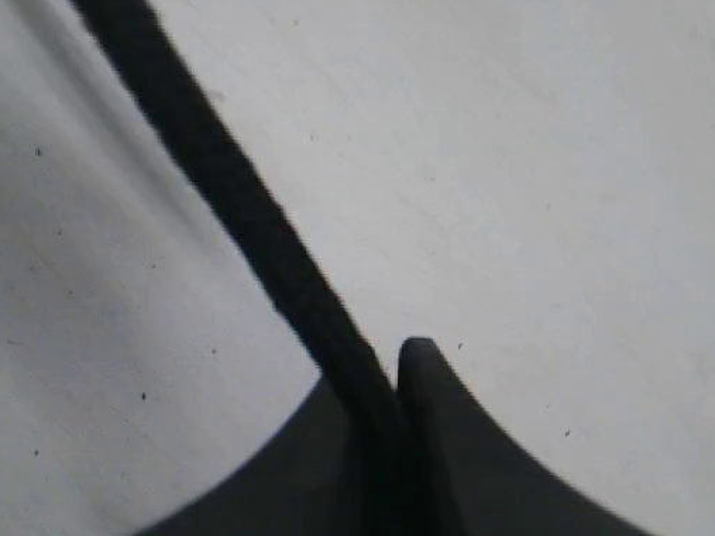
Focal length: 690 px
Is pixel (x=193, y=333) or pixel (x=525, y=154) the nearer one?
Pixel (x=193, y=333) is nearer the lens.
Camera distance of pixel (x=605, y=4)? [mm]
228 millimetres.
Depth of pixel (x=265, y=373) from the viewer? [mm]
Roughly 208 millimetres.
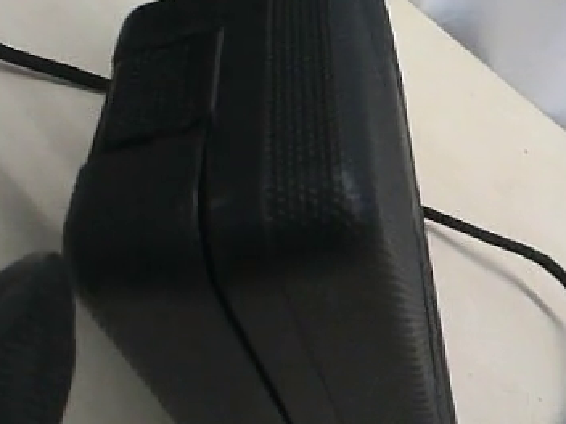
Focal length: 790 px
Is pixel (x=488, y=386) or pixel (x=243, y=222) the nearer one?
Pixel (x=243, y=222) is nearer the lens.
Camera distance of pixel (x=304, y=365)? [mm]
164 millimetres.
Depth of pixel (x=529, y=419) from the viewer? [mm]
Roughly 389 millimetres.
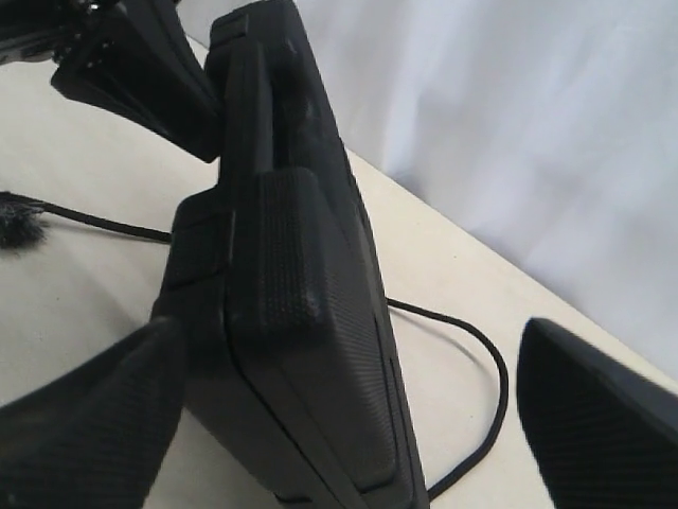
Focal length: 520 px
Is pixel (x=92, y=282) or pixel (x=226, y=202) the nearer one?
Pixel (x=226, y=202) is nearer the lens.
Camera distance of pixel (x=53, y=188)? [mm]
429 millimetres.
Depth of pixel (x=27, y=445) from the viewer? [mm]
Roughly 64 millimetres.
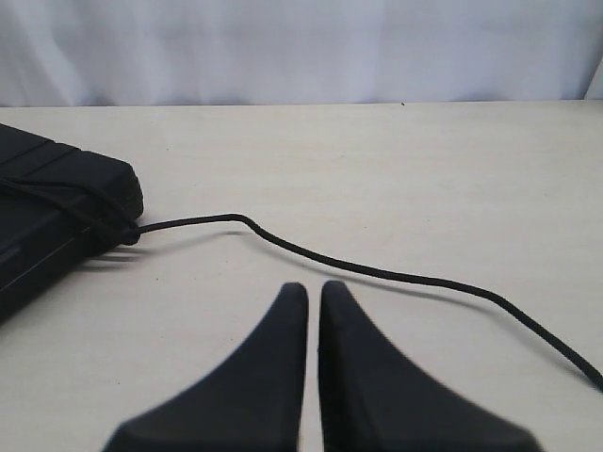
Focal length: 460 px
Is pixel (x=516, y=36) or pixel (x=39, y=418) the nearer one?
Pixel (x=39, y=418) is nearer the lens.
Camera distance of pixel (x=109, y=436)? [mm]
294 millimetres.
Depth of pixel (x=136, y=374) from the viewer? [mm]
Roughly 330 millimetres.
